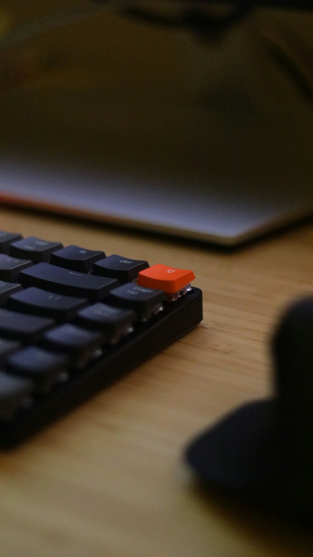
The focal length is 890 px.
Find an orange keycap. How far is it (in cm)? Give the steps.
Position in the image: (164, 278)
Edge pixels: (138, 277), (194, 278)
Size in the image = √((194 - 138)² + (278 - 277)²) = 56 px
Actual size ≈ 1.9 cm
Distance = focal length × actual size / size in the image = 890 × 1.9 / 56 = 30.2 cm
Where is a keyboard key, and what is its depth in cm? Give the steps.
Position in the image: (67, 282)
Edge pixels: (20, 273), (115, 287)
Size in the image = √((115 - 20)² + (287 - 273)²) = 96 px
Actual size ≈ 3.1 cm
Distance = focal length × actual size / size in the image = 890 × 3.1 / 96 = 28.7 cm
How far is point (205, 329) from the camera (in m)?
0.299
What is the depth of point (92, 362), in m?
0.259
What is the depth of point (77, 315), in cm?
26.7
